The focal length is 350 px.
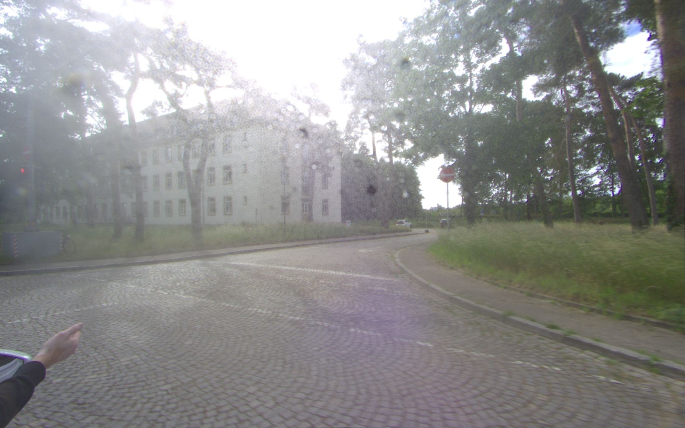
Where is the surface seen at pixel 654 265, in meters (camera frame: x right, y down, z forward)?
(4.82, 0.67, 5.42)

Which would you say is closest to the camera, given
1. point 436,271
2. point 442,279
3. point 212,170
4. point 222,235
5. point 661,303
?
point 661,303

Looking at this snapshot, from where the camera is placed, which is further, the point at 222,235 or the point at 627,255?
the point at 222,235

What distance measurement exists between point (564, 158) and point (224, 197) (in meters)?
41.6

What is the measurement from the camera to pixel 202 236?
1840 cm

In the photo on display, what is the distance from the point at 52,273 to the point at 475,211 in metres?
17.6

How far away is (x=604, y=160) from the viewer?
260 ft

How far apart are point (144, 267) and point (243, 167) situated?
29.9m

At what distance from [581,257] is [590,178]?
294ft

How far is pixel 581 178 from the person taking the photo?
259 ft

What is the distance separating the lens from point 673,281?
5.03 metres

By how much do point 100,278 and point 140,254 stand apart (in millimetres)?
6202

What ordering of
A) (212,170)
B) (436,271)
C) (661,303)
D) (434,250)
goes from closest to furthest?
(661,303) < (436,271) < (434,250) < (212,170)

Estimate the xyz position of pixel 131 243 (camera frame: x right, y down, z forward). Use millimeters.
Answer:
(-11600, 1187, 19166)

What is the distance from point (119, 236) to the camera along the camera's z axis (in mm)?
21003

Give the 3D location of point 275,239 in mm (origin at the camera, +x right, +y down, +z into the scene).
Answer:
(-4193, 1116, 21774)

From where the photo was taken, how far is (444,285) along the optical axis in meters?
7.96

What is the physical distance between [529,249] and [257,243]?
14831 mm

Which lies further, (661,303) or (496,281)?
(496,281)

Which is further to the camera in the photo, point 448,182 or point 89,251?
point 89,251

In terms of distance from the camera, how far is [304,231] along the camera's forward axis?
80.3ft

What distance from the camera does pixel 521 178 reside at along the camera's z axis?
694 inches

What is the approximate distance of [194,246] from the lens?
17111 millimetres
